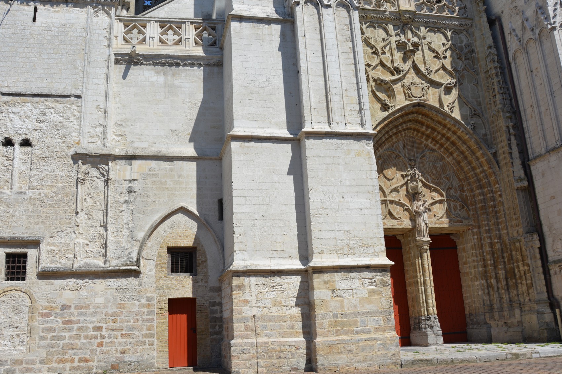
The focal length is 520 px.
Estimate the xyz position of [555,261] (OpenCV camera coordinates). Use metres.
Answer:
(5.86, 1.60, 11.36)

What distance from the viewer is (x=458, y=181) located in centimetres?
1304

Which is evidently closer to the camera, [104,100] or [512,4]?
[104,100]

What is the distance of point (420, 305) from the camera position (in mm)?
11727

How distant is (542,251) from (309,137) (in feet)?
19.7

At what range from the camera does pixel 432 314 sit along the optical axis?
11.7 m

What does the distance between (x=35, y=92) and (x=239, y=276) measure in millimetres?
5675

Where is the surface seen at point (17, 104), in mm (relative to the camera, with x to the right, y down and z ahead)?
(-5299, -1669, 10395)

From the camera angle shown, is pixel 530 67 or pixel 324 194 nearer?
pixel 324 194

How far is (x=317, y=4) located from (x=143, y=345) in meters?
7.61

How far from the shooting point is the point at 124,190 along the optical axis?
10.4 meters

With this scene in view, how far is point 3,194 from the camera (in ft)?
32.4

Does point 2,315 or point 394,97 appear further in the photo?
point 394,97

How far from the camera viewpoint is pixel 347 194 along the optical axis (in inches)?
384

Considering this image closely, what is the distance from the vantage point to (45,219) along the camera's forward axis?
9.90m

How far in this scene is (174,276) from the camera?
33.9 feet

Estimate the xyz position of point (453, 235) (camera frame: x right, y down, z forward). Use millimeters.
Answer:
(4234, 1184, 13004)

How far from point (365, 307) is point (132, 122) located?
604 centimetres

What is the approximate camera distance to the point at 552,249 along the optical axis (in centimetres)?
1151

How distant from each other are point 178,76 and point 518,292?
8.98 m

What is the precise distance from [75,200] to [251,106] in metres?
3.89
